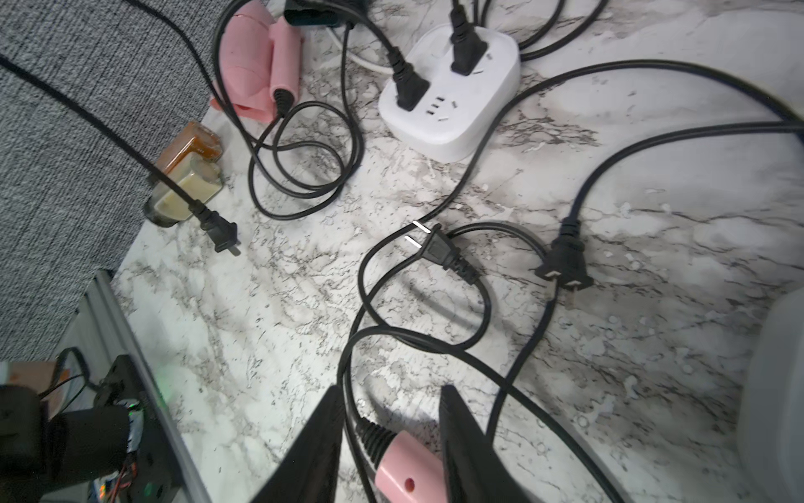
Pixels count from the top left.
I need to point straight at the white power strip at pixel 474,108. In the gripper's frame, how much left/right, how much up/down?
Go 6 cm right and 8 cm up.
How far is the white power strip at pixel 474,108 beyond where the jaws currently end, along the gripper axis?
Something like 17 cm.
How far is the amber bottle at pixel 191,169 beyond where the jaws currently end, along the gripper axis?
Something like 30 cm.
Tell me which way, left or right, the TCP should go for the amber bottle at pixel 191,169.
My answer: left.
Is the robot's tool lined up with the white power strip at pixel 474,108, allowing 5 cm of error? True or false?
False.
